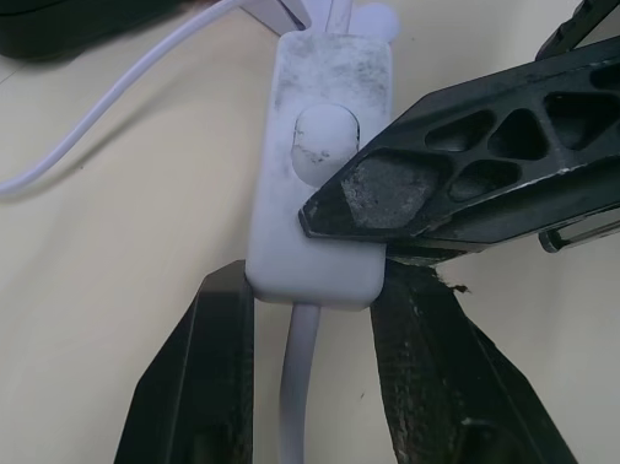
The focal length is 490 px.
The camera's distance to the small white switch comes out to 86 mm.
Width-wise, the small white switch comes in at 15 mm.
